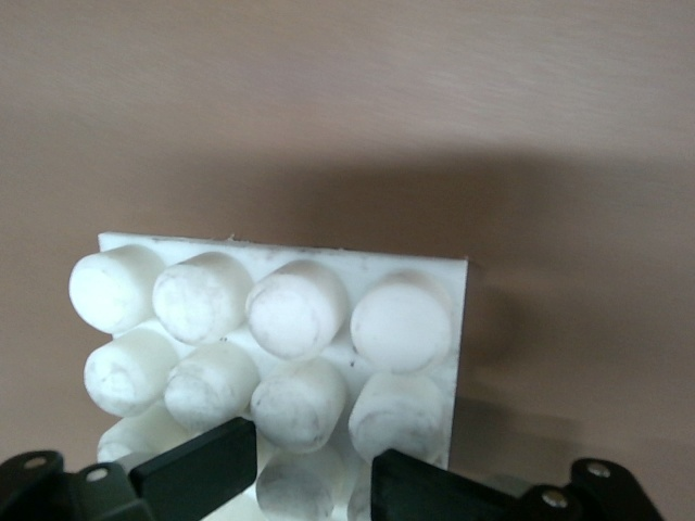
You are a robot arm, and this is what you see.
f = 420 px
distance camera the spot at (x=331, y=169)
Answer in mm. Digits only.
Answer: 129
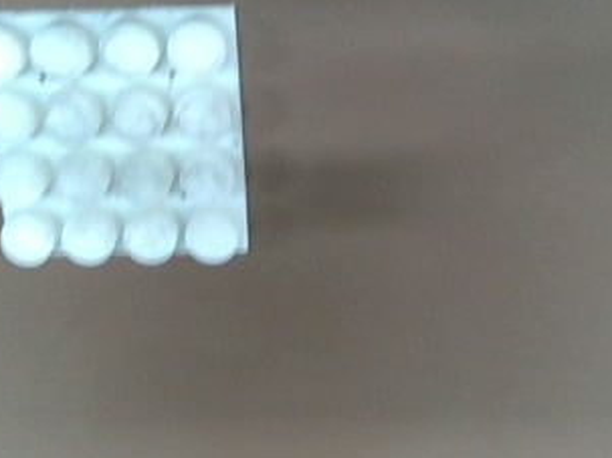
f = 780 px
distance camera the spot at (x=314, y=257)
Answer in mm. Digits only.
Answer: 419
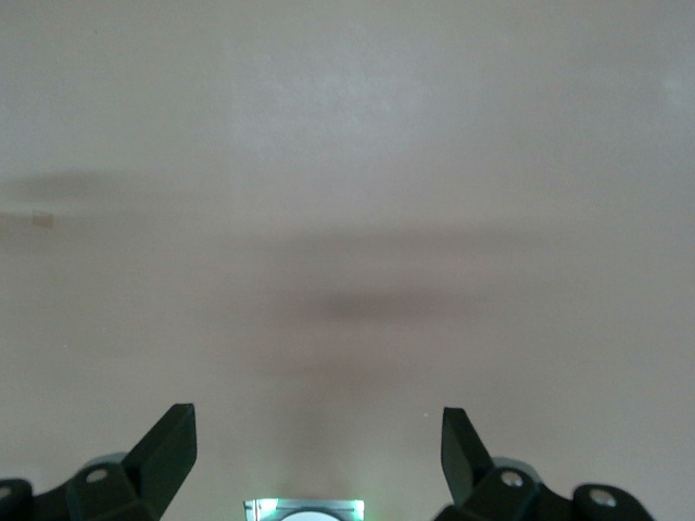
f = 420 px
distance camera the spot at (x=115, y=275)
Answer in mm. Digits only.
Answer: 602
